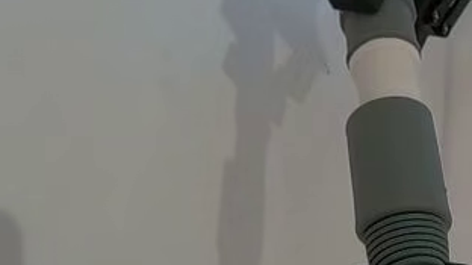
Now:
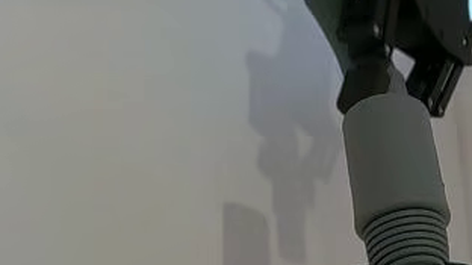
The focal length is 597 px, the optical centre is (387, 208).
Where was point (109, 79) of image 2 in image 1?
out of view
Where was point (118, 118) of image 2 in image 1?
out of view
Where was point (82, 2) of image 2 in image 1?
out of view
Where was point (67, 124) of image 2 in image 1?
out of view
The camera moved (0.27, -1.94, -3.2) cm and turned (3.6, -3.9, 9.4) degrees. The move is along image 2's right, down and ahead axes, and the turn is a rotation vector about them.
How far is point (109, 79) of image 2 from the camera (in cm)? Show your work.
Match in image 1: out of view, so can't triangulate
Estimated depth: about 28.3 cm
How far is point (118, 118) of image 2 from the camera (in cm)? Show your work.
Match in image 1: out of view, so can't triangulate
Estimated depth: about 28.3 cm
